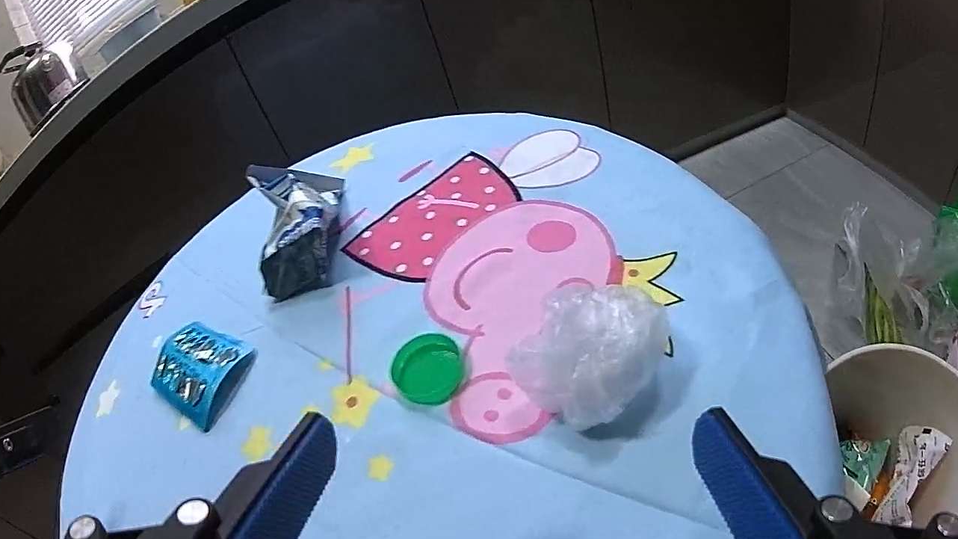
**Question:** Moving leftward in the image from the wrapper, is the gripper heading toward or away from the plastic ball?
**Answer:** away from

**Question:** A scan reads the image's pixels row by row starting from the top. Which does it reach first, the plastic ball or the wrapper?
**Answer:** the wrapper

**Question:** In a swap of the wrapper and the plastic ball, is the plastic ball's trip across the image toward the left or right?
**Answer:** left

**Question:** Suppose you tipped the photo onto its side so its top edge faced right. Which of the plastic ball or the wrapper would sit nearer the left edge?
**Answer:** the plastic ball

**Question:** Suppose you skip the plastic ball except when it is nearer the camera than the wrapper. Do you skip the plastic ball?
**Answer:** no

